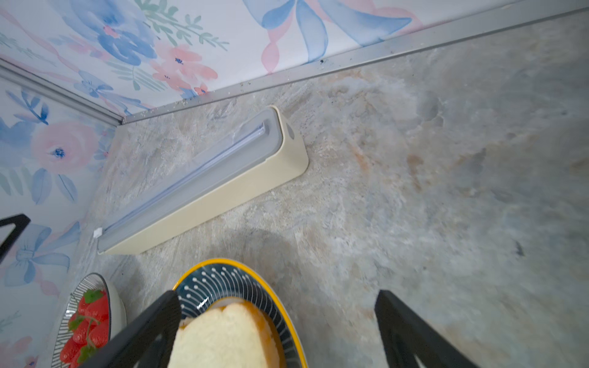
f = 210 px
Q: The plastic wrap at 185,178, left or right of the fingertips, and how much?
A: That's 11.4cm left.
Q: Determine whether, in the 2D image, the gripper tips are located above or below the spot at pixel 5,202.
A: In the 2D image, the gripper tips are below the spot at pixel 5,202.
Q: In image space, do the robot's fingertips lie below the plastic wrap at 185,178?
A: Yes.
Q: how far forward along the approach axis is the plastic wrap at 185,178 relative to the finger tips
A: 15.4cm ahead.
